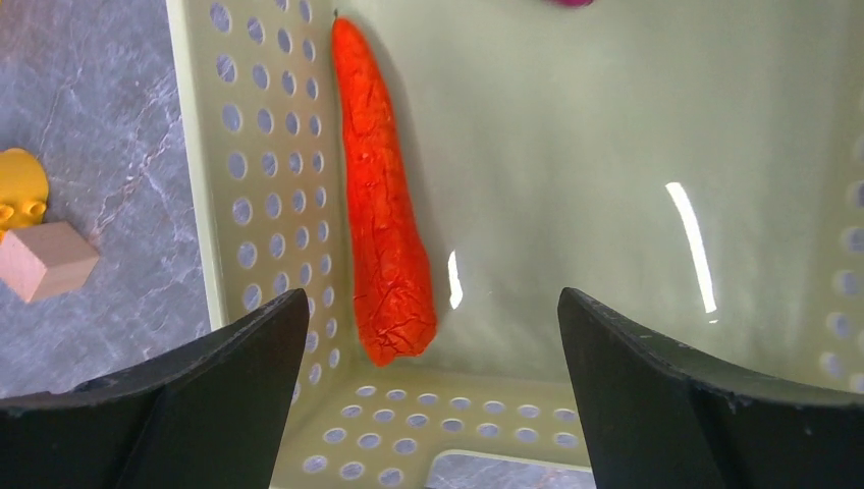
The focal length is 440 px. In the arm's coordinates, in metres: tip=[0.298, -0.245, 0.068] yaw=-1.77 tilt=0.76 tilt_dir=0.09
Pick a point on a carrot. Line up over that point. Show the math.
Carrot: pixel (382, 225)
Spot straight below the gripper: (464, 267)
Offset right in the picture: about -0.026 m
Offset up in the picture: about 0.022 m
Picture right, in the arm's axes = (cos(yaw), sin(yaw)) = (cos(-1.77), sin(-1.77)) = (-0.198, -0.980)
Picture up, in the arm's axes = (-sin(yaw), cos(yaw)) = (0.980, -0.198)
Move = offset right * picture right + offset up * picture up = -0.026 * (-0.198, -0.980) + 0.022 * (0.980, -0.198) = (0.027, 0.021) m
Goal = tip + move = (0.298, -0.245) + (0.027, 0.021) = (0.325, -0.224) m
Length of the move = sqrt(0.027^2 + 0.021^2) = 0.034 m
Lined up already (within 0.02 m)? 0.034 >= 0.02, so no
